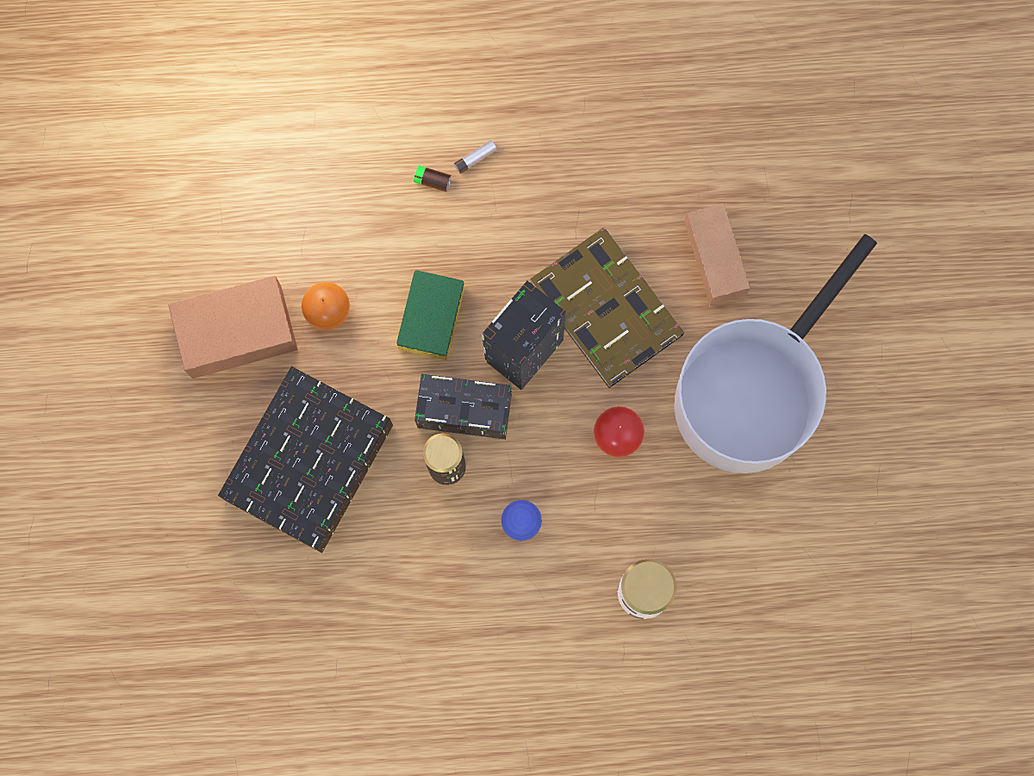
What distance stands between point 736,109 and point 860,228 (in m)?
0.254

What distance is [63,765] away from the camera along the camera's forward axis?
2.332 meters

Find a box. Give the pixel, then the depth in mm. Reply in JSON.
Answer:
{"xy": [233, 327], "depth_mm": 2386}

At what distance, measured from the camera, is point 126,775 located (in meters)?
2.329

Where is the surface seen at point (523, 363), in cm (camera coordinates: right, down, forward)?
(0.9, -3.3, 226.3)

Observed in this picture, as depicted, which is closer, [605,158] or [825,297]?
[825,297]

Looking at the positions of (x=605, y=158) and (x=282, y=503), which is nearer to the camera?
(x=282, y=503)

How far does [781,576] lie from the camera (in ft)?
7.788

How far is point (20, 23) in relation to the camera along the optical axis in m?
2.540

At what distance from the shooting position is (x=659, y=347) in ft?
7.923

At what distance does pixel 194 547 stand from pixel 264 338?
31.1 cm

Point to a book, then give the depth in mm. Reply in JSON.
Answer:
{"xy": [607, 307], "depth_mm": 2427}

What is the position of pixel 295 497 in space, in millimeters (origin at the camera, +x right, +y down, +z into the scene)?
(-306, 150, 2340)

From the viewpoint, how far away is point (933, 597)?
93.16 inches

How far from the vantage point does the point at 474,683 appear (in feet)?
7.707

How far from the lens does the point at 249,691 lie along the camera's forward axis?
7.708 feet

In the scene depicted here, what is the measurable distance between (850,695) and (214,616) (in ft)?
2.914

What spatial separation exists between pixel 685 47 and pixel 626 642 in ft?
2.887
